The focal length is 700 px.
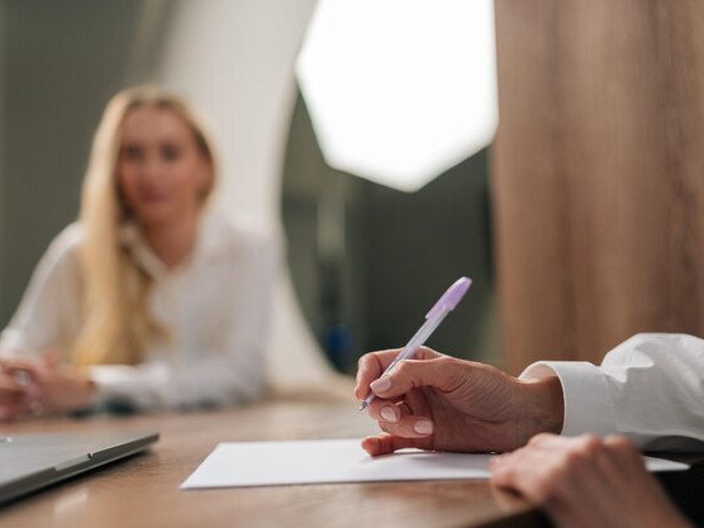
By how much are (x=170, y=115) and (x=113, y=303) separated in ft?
1.86

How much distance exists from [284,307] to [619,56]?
62.5 inches

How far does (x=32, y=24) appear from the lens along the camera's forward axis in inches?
96.0

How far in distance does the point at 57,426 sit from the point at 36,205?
1644 millimetres

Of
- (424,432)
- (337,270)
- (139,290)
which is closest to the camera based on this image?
(424,432)

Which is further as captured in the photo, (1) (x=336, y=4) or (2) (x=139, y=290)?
(1) (x=336, y=4)

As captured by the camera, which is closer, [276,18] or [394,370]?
[394,370]

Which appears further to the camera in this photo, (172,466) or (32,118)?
(32,118)

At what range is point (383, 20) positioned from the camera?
1966 mm

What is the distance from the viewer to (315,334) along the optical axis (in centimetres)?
221

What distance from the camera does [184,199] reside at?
184cm

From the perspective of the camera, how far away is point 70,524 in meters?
0.37

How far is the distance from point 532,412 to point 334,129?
1.72m

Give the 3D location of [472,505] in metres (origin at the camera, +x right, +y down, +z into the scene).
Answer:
(0.07, 0.13, 0.38)

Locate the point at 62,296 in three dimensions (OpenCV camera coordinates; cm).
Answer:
(-74, 8, 177)

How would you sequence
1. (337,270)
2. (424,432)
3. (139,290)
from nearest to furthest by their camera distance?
1. (424,432)
2. (139,290)
3. (337,270)

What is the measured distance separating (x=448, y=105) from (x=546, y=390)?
3.81 ft

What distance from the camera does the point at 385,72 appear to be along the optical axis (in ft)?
6.44

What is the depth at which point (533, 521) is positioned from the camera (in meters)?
0.38

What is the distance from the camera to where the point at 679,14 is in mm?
792

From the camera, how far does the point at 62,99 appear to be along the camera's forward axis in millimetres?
2436

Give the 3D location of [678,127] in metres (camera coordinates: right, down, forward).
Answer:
(0.37, -0.16, 0.80)

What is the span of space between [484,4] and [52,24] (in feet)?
5.44
